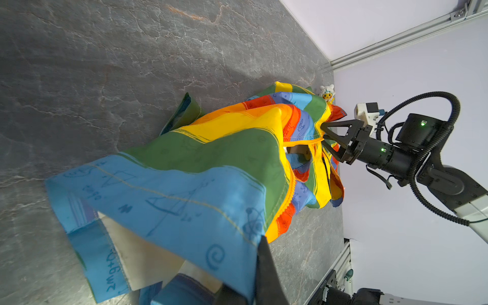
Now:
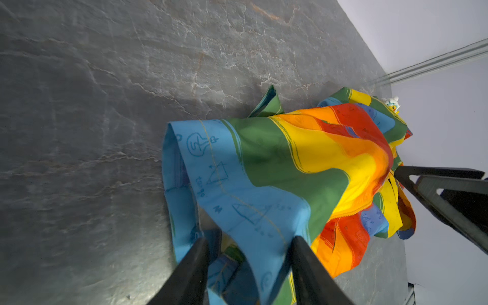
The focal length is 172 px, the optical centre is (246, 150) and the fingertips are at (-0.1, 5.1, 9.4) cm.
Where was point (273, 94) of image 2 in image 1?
[189, 101]
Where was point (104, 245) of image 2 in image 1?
[12, 263]
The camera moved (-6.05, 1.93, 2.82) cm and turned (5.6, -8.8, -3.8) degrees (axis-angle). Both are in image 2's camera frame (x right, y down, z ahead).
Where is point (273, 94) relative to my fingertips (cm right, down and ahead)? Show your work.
Match in image 1: (189, 101)
Lens distortion: small
With the camera's turn undone = (189, 101) rotated by (-5.6, 8.8, 3.8) degrees = (221, 118)
Disparity in x = 221 - 273 = -52 px
Pixels from centre = 221 - 246 = -25 px
Depth = (focal length * move right - pixels from centre * move ahead) / disparity = (172 * (-6.05) - (-25) * 2.82) / (-52) = (-1040.6 - (-70.5)) / (-52) = -970.1 / (-52) = 18.7 cm
Right of the camera ≈ 2.9 cm
Down from the camera ≈ -5.7 cm
Offset = (right, down, depth) - fingertips = (2.9, -5.7, 18.7) - (-0.1, 5.1, 9.4) = (3.0, -10.8, 9.3) cm
Between the fingers? no
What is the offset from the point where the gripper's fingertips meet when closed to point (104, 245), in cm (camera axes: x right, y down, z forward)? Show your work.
Match in image 1: (12, 263)
Lens distortion: small
With the camera's turn undone = (12, 263) rotated by (-5.6, 8.8, 3.8) degrees = (58, 252)
Disparity in x = 58 - 104 = -46 px
Pixels from centre = 58 - 246 = -188 px
Depth = (focal length * move right - pixels from centre * move ahead) / disparity = (172 * (-6.05) - (-188) * 2.82) / (-46) = (-1040.6 - (-530.16)) / (-46) = -510.44 / (-46) = 11.1 cm
Right of the camera ≈ -9.2 cm
Down from the camera ≈ 5.8 cm
Offset = (right, down, depth) - fingertips = (-9.2, 5.8, 11.1) - (-0.1, 5.1, 9.4) = (-9.1, 0.7, 1.7) cm
Between the fingers? no
